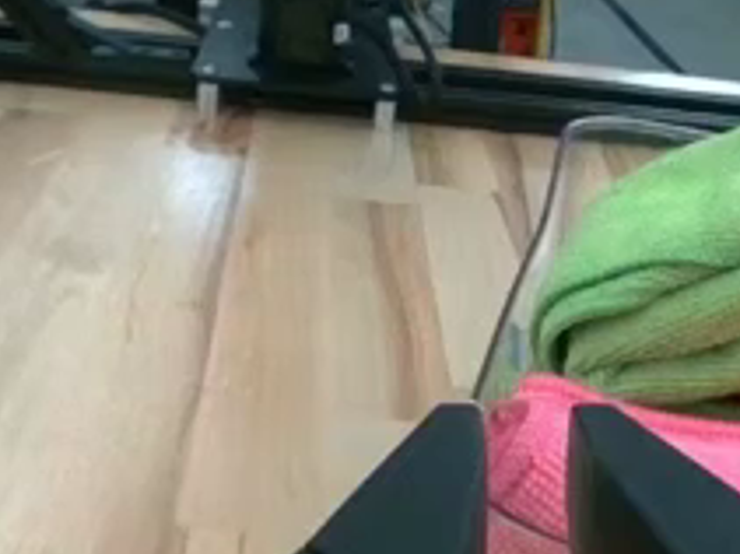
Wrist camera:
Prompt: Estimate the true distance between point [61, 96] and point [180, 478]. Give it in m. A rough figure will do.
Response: Roughly 0.37 metres.

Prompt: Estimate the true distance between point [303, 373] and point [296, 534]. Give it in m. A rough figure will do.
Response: Roughly 0.09 metres.

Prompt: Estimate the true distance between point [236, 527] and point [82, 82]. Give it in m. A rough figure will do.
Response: Roughly 0.42 metres.

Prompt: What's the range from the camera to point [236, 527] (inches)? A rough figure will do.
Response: I'd estimate 14 inches.

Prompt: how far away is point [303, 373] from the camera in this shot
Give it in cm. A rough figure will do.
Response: Its depth is about 43 centimetres.

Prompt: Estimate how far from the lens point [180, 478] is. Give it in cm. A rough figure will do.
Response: It's about 37 centimetres away.

